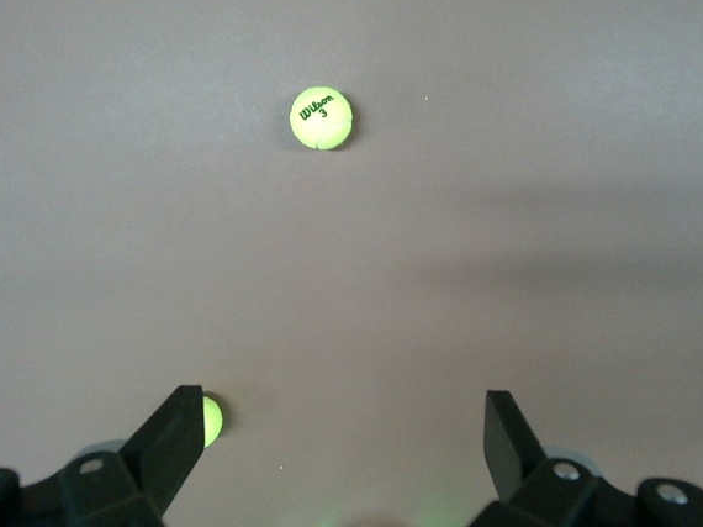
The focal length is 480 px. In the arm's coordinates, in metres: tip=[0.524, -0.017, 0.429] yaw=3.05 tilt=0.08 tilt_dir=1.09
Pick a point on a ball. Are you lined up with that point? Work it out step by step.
Ball: pixel (320, 119)
Spot straight below the gripper: (377, 230)
Offset right in the picture: about -0.055 m
Offset up in the picture: about 0.131 m
Picture right, in the arm's axes = (cos(yaw), sin(yaw)) = (cos(3.05), sin(3.05)) = (-0.996, 0.091)
Picture up, in the arm's axes = (-sin(yaw), cos(yaw)) = (-0.091, -0.996)
Move = offset right * picture right + offset up * picture up = -0.055 * (-0.996, 0.091) + 0.131 * (-0.091, -0.996) = (0.043, -0.135) m
Goal = tip + move = (0.524, -0.017) + (0.043, -0.135) = (0.567, -0.152) m
Distance to move = sqrt(0.043^2 + (-0.135)^2) = 0.142 m
Lined up (within 0.02 m)? 0.142 >= 0.02, so no
